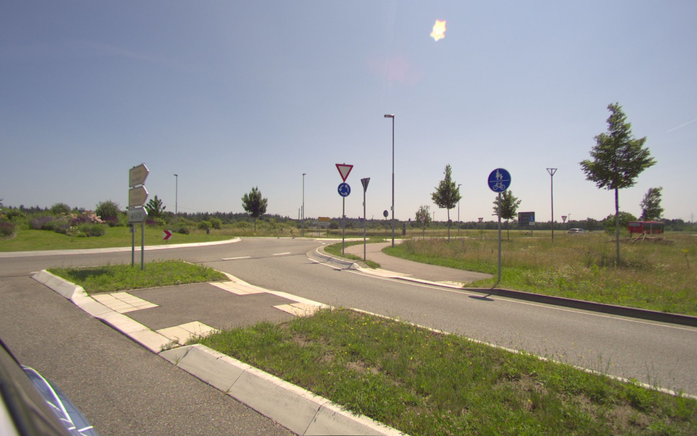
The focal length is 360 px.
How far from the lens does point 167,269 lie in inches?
396

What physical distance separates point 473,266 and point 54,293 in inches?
481

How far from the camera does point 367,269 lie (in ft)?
39.5

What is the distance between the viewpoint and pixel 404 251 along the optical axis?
1937 centimetres

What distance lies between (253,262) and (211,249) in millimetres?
7041

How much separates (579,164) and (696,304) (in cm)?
724

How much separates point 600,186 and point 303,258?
1141 centimetres

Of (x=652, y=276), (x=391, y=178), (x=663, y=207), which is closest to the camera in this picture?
(x=652, y=276)

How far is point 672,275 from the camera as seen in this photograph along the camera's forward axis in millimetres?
8686

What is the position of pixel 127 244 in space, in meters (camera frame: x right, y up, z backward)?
(-11.60, -1.44, -19.47)

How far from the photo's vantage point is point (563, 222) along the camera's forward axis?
44211 millimetres

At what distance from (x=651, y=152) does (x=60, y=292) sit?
16302mm

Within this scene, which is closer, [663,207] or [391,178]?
[391,178]

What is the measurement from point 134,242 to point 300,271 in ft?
44.0

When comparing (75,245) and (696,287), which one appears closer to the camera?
(696,287)

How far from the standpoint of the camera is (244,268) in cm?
1190

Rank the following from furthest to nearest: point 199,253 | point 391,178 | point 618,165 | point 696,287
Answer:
1. point 391,178
2. point 199,253
3. point 618,165
4. point 696,287

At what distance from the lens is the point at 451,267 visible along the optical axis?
13.6 meters

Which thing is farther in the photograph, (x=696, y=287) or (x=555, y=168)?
(x=555, y=168)

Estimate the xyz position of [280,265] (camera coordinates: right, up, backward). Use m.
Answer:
(-2.28, -1.70, -13.17)

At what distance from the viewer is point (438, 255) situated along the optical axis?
16149 millimetres

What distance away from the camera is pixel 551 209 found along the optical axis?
23745 millimetres

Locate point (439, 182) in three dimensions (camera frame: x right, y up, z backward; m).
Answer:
(6.47, 2.26, -24.30)
